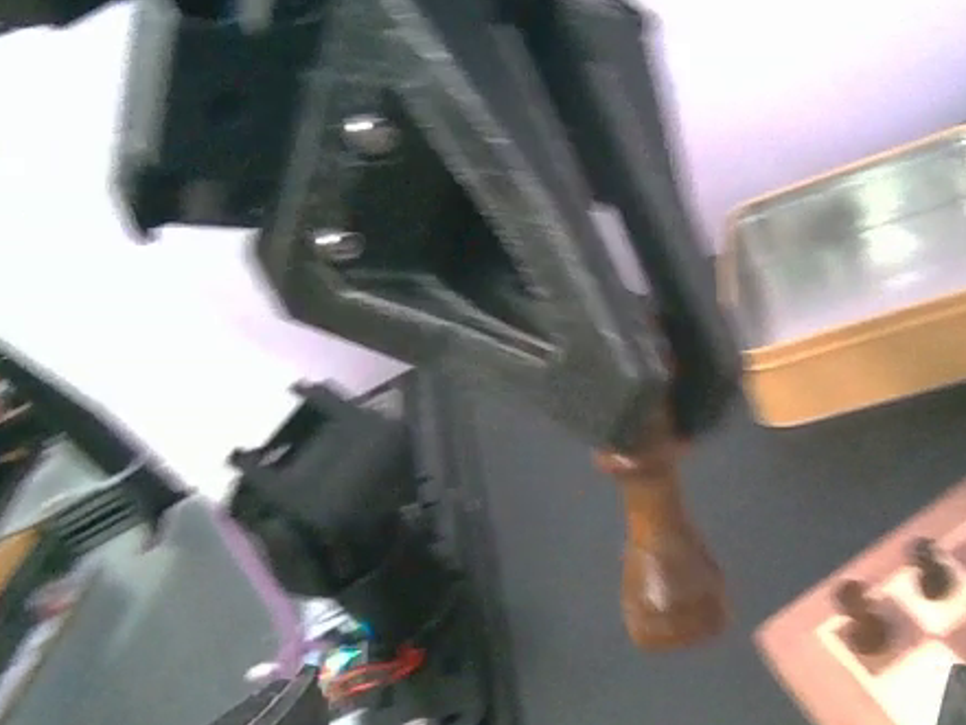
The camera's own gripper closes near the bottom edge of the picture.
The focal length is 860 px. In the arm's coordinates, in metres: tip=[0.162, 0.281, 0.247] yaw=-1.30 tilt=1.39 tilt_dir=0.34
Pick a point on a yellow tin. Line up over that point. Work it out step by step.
Yellow tin: at (905, 334)
Where the gripper would land: below the image
Error right in the image ~ 0.075 m
Error up in the image ~ 0.331 m
Image right, in the arm's axes = (cos(yaw), sin(yaw)) = (cos(-1.30), sin(-1.30)) = (0.267, -0.964)
Image up, in the arm's axes = (-sin(yaw), cos(yaw)) = (0.964, 0.267)
Move = error right * image right + error up * image up = 0.075 * (0.267, -0.964) + 0.331 * (0.964, 0.267) = (0.339, 0.016) m
New position = tip + move = (0.162, 0.281) + (0.339, 0.016) = (0.501, 0.297) m
Length of the move = sqrt(0.339**2 + 0.016**2) = 0.339 m
Lined up already (within 0.02 m)? 0.339 >= 0.02, so no
